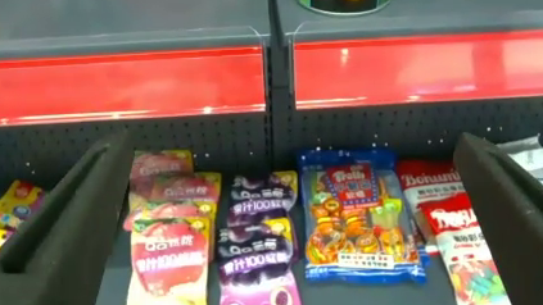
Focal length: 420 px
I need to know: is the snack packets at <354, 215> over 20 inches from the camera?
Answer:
Yes
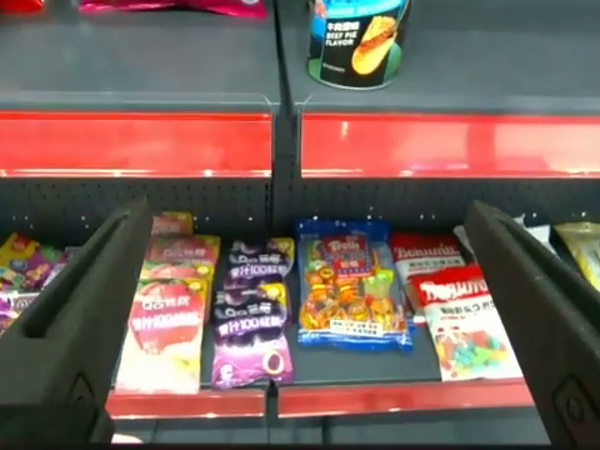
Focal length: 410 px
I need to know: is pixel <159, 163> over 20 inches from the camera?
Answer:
No
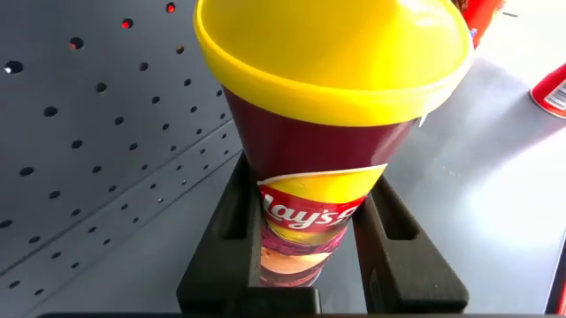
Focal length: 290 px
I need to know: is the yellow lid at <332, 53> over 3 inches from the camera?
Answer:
No
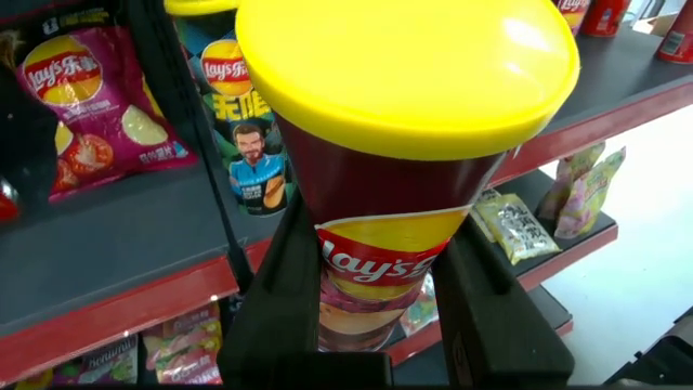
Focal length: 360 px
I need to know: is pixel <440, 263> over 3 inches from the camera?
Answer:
Yes
